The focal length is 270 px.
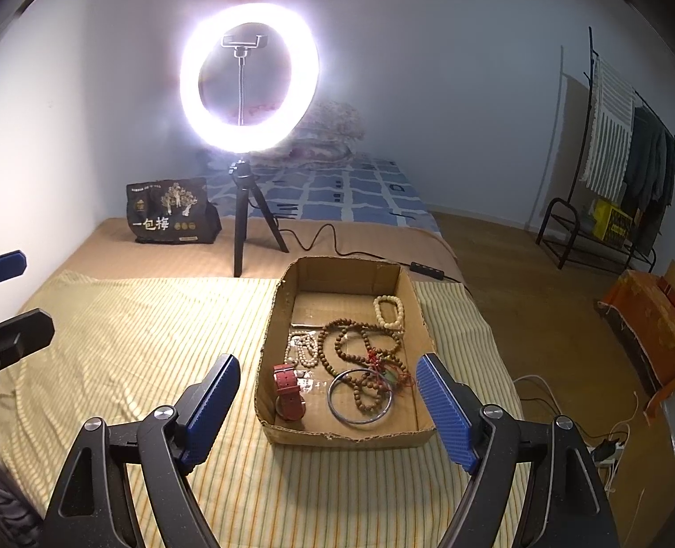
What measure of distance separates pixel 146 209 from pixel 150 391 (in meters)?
0.442

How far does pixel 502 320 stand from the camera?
91.3 cm

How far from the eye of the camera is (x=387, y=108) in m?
1.400

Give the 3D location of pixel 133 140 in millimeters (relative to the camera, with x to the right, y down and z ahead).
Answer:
(-697, -473, 659)

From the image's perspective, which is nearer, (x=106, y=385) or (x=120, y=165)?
(x=106, y=385)

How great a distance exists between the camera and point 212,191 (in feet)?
2.890

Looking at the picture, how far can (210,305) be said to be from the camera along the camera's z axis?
0.393 metres

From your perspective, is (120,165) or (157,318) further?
(120,165)

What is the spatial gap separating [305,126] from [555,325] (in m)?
1.387

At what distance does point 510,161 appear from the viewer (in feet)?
4.862

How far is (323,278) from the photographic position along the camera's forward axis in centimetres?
41.7

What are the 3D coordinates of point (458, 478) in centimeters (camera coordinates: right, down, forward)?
(12.9, 20.9, 20.2)

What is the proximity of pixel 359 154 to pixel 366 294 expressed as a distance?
1376 millimetres

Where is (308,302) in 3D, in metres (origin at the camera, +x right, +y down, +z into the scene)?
(-0.044, 0.042, 0.405)

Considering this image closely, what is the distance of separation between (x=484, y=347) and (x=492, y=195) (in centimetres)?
169.0

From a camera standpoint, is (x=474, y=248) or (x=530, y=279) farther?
(x=474, y=248)

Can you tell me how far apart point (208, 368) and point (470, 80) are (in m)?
1.889

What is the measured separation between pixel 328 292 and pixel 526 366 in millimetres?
778

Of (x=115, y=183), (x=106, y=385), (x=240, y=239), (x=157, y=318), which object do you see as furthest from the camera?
(x=115, y=183)

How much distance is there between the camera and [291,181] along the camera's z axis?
3.274ft

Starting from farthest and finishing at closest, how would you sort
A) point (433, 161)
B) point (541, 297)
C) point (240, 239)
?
point (433, 161), point (541, 297), point (240, 239)

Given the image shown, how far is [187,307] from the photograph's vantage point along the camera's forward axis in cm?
38.2

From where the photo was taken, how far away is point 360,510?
0.592 ft
